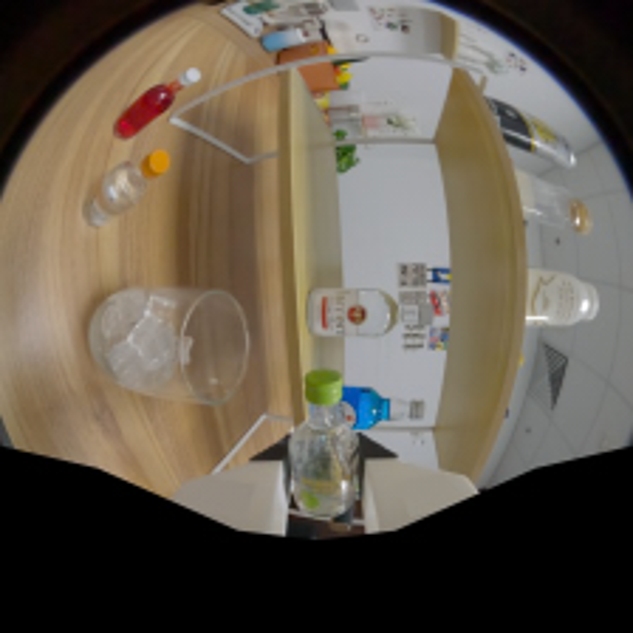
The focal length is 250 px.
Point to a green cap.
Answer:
(323, 385)

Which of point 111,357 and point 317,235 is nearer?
point 111,357

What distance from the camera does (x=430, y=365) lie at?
6.346ft

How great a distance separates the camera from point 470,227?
0.21m

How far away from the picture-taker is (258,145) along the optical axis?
1.275ft

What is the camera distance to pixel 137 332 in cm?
10.8

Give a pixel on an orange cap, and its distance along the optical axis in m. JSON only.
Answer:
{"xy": [156, 162], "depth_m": 0.100}

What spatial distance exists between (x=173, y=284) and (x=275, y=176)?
37.1cm

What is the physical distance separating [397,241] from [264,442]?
1.76m

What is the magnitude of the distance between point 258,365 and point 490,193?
43.1 cm

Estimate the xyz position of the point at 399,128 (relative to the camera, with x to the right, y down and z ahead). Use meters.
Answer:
(0.468, -1.070, 1.014)

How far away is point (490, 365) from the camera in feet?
0.57

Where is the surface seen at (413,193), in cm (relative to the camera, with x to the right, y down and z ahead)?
(77.5, -99.6, 167.9)

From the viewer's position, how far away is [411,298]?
1.87 meters

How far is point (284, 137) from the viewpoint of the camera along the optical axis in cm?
14.8

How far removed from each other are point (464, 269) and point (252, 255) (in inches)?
13.06

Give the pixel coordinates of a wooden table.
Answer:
(86, 269)

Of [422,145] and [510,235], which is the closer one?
[510,235]

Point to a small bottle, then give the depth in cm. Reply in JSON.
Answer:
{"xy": [323, 459], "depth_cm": 9.9}

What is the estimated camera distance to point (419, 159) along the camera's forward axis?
5.223 feet

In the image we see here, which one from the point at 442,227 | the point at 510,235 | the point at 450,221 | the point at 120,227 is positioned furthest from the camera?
the point at 442,227

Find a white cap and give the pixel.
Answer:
[193, 74]

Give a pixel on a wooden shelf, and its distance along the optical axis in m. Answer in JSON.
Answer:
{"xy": [473, 255], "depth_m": 0.215}
